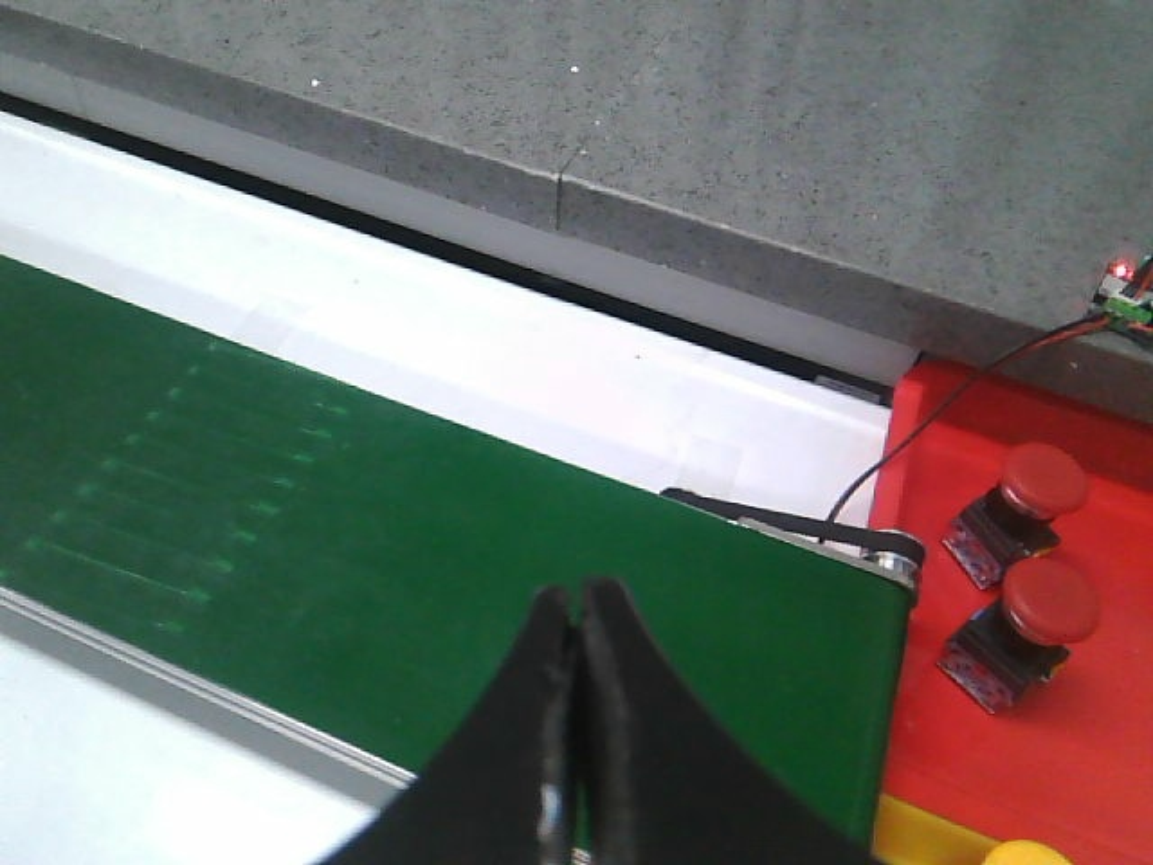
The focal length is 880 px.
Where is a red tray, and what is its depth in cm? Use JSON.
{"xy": [1054, 773], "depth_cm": 39.2}
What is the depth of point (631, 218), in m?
0.493
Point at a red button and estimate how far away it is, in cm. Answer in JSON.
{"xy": [1051, 602], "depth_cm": 36.1}
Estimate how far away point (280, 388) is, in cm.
41.6
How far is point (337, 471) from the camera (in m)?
0.389
